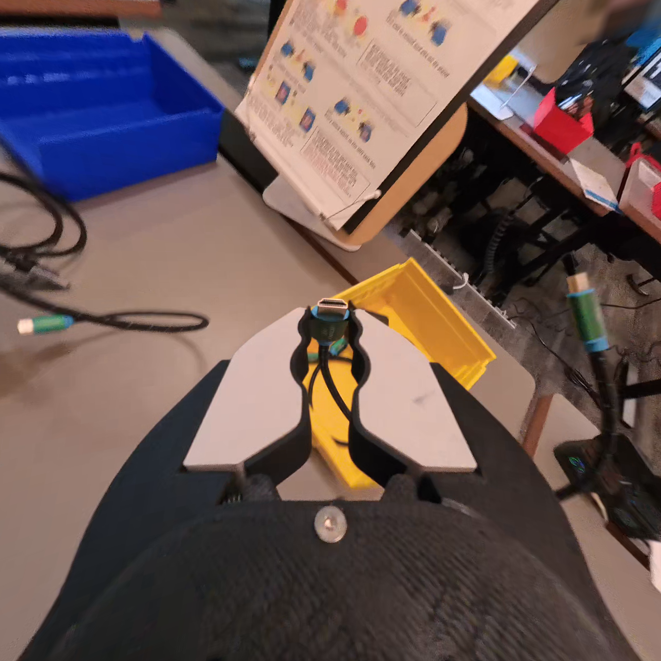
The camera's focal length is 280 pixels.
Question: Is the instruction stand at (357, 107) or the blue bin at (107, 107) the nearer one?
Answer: The instruction stand

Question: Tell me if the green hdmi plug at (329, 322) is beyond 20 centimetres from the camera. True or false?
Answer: False

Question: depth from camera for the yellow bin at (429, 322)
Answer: Around 49.5 centimetres

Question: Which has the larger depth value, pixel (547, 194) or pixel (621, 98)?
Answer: Pixel (621, 98)

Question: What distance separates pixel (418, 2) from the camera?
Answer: Around 34.0 centimetres

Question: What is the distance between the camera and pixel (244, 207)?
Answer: Around 53.5 centimetres

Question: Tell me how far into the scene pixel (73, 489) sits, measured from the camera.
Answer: Around 29.0 centimetres

